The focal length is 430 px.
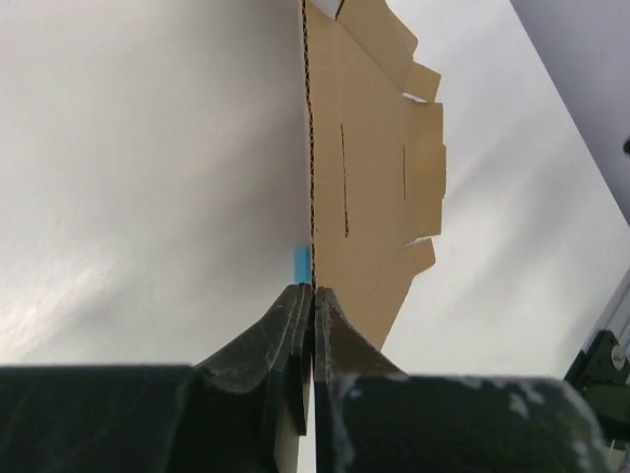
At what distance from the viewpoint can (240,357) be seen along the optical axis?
85mm

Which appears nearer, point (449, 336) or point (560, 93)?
point (449, 336)

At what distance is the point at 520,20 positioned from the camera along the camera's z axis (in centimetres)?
53.2

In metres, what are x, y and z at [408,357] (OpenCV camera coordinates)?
(0.086, 0.111, 0.382)

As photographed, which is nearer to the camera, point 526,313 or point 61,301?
point 61,301

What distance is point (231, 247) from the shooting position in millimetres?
324

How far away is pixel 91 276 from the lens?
0.28 metres

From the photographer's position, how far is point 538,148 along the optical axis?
509 millimetres

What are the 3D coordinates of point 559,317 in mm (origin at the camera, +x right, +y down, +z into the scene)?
(287, 95, 485)

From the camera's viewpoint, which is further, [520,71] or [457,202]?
[520,71]

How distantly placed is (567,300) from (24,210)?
54.6cm

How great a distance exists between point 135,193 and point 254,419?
28.3 cm

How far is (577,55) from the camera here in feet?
1.79

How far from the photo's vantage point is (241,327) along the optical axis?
31.9 centimetres

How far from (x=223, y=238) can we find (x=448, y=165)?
249 mm

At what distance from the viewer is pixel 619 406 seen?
42.9cm

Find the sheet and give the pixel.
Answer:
(371, 167)
